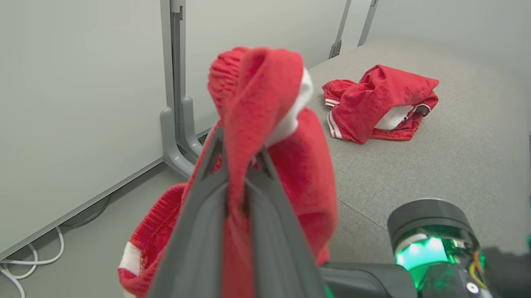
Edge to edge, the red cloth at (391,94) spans 13 cm.
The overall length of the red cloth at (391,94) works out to 20 cm.
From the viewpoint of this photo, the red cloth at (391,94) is 44 cm away.
